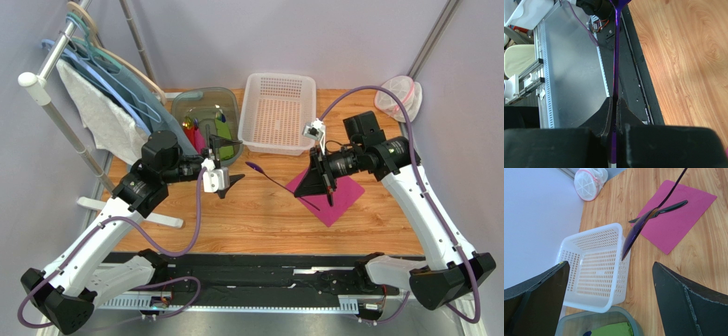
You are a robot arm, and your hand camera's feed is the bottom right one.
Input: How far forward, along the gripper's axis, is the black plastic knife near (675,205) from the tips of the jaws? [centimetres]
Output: 33.9 cm
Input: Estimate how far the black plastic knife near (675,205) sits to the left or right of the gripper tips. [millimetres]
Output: 194 mm to the right
